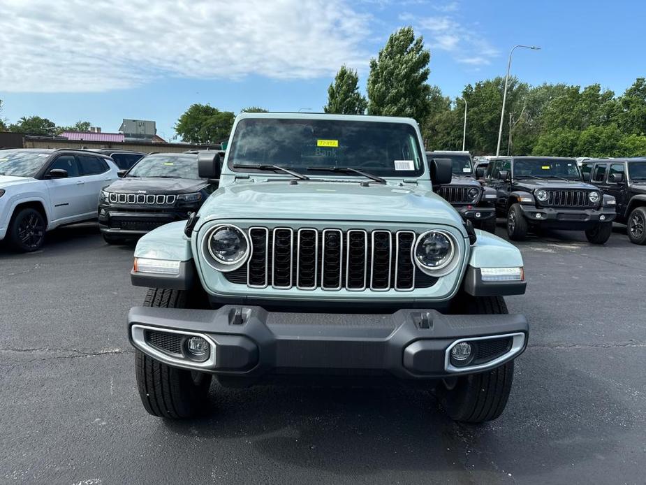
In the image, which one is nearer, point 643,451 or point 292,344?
point 292,344

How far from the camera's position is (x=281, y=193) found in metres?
2.83

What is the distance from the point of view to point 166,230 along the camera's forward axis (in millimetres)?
2748

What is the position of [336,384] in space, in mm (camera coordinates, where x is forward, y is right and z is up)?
(2398, 67, -716)

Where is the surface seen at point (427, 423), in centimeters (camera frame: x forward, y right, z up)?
(301, 66, -115)

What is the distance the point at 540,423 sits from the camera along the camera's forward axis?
3045 millimetres

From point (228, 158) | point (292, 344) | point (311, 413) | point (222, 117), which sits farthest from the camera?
point (222, 117)

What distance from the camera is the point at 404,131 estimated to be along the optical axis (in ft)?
13.0

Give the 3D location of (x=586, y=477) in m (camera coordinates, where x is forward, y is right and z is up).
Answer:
(2.51, 1.39, -1.24)

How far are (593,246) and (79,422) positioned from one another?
34.2ft

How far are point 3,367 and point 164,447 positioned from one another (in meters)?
1.87

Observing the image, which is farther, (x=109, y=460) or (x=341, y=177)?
(x=341, y=177)

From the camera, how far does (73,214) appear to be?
29.5 feet

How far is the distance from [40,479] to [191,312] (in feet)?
3.82

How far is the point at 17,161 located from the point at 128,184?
2306 millimetres

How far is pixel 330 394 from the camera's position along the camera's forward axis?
3.37 meters

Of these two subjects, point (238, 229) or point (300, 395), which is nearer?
point (238, 229)

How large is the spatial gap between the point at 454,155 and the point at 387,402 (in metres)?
9.75

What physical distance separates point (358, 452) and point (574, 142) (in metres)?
40.2

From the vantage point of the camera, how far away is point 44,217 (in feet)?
27.4

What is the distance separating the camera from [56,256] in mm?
7891

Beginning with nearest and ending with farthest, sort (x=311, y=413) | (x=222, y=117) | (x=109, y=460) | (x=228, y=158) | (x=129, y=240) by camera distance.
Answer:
1. (x=109, y=460)
2. (x=311, y=413)
3. (x=228, y=158)
4. (x=129, y=240)
5. (x=222, y=117)

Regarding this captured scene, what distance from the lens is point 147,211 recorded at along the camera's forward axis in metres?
7.89
